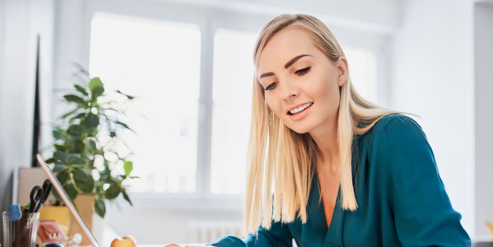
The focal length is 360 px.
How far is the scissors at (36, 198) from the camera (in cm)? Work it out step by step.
Edge pixels: (39, 185), (30, 212)
Real size across the line of sight ≈ 6.9 cm
Size in the image = sqrt((39 - 30)^2 + (212 - 185)^2) = 28 px
Depth = focal length * real size / size in the image = 360 * 6.9 / 28 = 88.7 cm
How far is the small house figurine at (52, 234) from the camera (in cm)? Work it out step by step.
Edge pixels: (38, 236), (66, 236)
Real size across the line of sight ≈ 8.1 cm
Size in the image = 66 - 38 = 28 px
Depth = focal length * real size / size in the image = 360 * 8.1 / 28 = 104.1 cm
